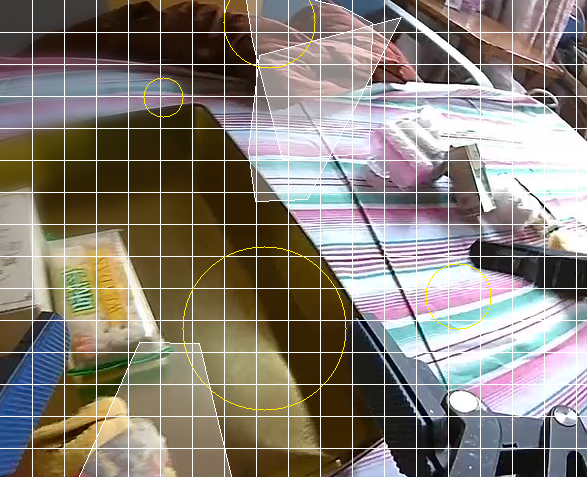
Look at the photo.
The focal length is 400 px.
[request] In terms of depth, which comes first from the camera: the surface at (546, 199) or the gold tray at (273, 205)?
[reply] The gold tray at (273, 205).
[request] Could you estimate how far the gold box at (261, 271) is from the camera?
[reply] About 0.281 m.
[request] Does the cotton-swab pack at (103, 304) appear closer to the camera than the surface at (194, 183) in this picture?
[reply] Yes.
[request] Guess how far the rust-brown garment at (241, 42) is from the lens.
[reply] About 0.417 m.
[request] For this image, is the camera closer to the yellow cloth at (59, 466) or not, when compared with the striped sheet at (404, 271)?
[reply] Yes.
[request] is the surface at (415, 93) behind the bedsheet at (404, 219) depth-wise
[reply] Yes.
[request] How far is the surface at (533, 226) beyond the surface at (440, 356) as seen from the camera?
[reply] About 0.156 m.
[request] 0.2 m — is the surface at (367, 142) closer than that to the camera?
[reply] No.
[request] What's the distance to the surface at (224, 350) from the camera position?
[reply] About 0.241 m.
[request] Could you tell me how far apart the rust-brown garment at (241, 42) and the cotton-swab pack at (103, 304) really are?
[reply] About 0.340 m.
